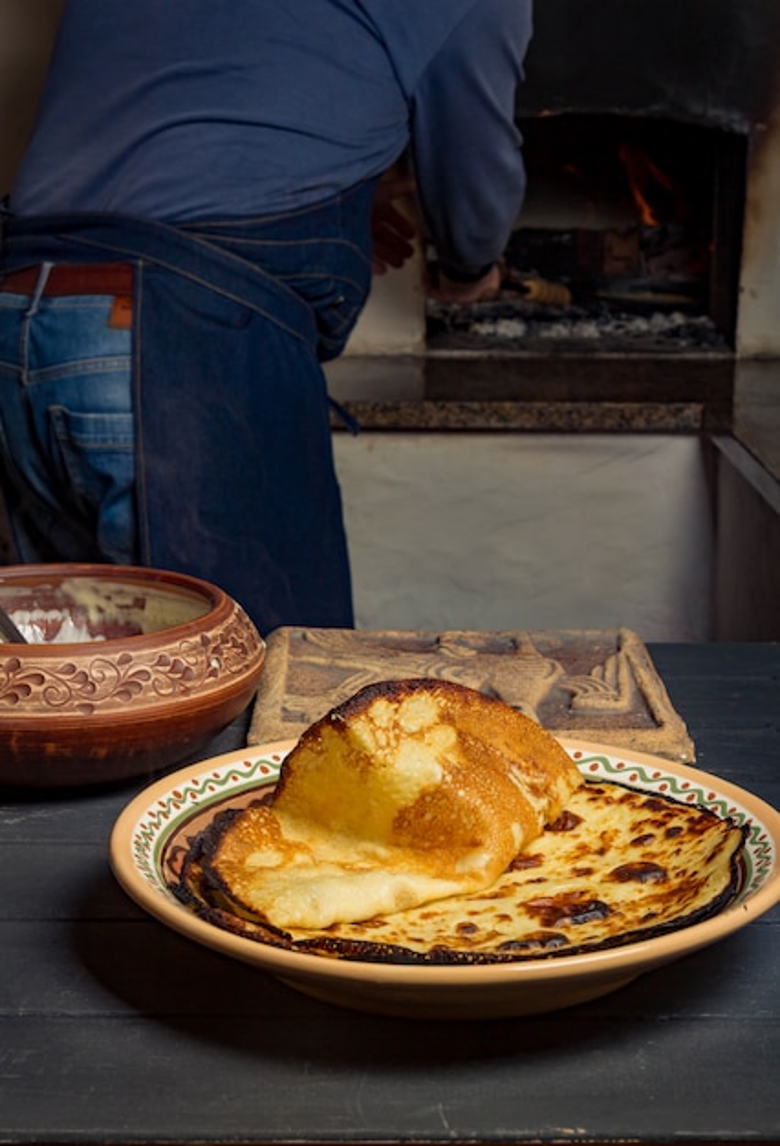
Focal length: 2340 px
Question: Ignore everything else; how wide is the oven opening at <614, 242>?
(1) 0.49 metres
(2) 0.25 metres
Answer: 1

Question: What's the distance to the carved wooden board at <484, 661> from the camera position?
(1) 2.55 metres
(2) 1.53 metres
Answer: 2

